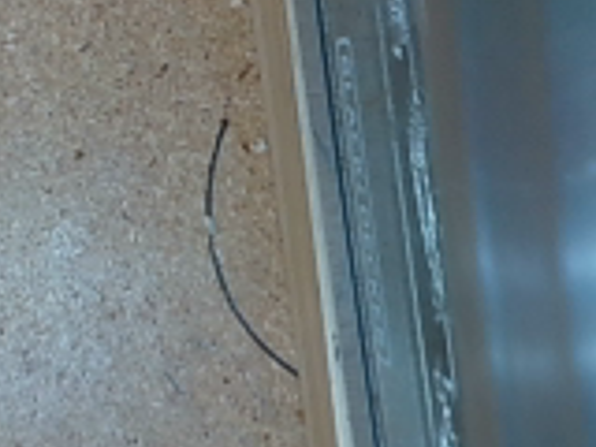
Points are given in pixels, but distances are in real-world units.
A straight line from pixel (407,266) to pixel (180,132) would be 0.101 m long.
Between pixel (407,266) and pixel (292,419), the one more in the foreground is pixel (407,266).
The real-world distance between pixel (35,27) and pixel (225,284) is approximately 0.087 m.
